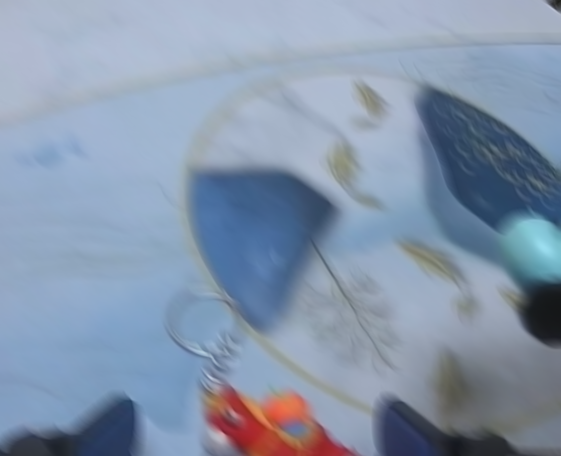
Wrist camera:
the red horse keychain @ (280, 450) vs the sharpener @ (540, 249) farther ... The red horse keychain
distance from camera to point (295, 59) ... 33.5 centimetres
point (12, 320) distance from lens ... 18.4 centimetres
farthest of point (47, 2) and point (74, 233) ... Point (47, 2)
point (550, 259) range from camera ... 12.4 centimetres
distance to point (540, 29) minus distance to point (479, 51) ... 7.8 centimetres
